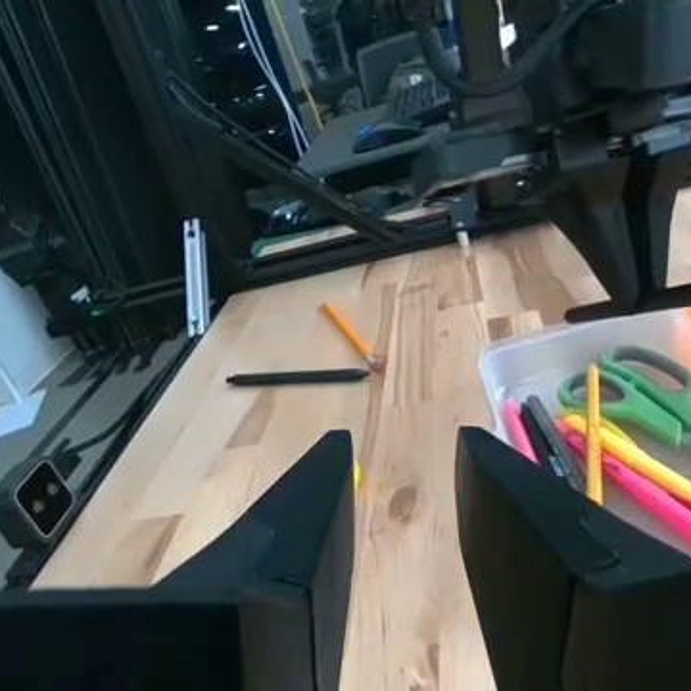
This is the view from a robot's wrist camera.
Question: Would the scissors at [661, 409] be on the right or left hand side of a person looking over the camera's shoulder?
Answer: Right.

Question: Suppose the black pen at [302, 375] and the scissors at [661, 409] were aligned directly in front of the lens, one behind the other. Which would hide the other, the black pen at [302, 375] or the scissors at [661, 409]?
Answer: The scissors.

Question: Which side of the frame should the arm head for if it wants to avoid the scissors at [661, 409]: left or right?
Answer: Left.

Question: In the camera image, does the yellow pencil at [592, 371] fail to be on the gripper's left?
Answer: Yes.

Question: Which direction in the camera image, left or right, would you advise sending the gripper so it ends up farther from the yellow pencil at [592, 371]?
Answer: Left.

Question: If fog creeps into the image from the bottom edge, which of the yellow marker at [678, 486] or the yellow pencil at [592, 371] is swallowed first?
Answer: The yellow marker.

